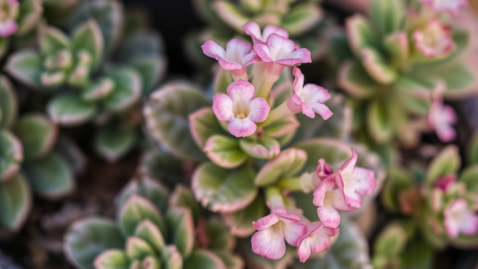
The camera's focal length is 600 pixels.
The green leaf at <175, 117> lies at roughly 17.5 cm from the camera.
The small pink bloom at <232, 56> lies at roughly 14.6 cm from the camera.
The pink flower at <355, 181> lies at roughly 14.5 cm from the camera.
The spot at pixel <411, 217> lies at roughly 22.3 cm from the camera.
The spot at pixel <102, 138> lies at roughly 21.7 cm from the camera.
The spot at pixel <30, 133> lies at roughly 19.6 cm from the camera.
